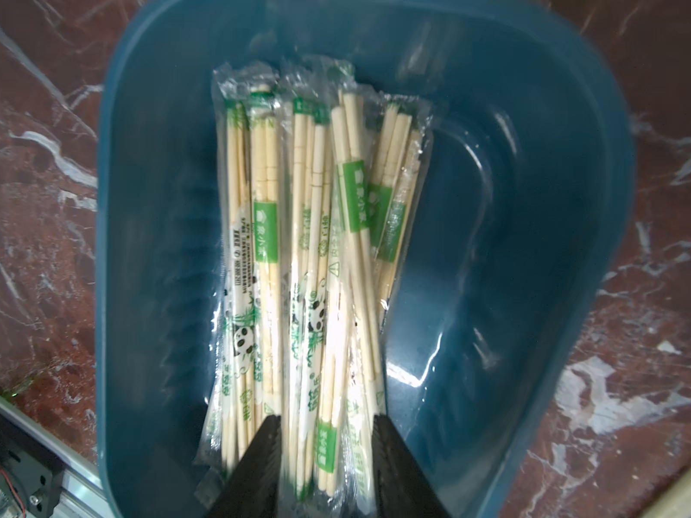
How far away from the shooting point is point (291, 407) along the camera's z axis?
15.8cm

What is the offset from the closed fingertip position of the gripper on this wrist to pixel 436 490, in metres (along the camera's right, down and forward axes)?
(0.046, 0.045, 0.037)

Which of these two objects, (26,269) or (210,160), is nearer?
(210,160)

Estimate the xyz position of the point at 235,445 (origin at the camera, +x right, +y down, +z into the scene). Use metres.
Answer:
(-0.067, 0.104, 0.170)

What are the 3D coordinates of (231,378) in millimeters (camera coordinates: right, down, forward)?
(-65, 63, 160)

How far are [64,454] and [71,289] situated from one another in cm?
15.5

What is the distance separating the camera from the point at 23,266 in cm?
20.9

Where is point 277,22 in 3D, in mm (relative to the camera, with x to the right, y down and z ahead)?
(-22, -72, 93)

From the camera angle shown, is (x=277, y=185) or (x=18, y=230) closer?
(x=277, y=185)

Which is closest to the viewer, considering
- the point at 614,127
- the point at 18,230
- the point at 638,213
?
the point at 614,127

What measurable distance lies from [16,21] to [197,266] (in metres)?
0.191

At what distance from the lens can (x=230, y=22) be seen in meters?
0.095

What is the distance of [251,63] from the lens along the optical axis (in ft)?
0.386

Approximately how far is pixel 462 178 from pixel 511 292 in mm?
53

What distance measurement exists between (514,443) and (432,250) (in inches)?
3.08

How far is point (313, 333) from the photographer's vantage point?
14.4cm

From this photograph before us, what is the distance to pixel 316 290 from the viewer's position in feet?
0.460

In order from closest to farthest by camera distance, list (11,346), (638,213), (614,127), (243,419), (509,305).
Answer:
(614,127), (509,305), (638,213), (243,419), (11,346)

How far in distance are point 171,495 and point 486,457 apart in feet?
0.556

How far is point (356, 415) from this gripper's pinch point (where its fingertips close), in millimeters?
68

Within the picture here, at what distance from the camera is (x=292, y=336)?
147 mm

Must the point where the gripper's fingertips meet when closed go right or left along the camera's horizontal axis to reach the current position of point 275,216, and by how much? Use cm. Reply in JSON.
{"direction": "left", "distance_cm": 2.6}

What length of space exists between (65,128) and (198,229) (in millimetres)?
126

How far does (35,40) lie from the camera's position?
169mm

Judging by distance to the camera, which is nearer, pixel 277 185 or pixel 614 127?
pixel 614 127

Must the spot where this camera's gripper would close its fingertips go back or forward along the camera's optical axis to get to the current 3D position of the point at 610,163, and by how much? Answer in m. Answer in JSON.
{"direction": "back", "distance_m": 0.020}

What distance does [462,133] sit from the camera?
0.431ft
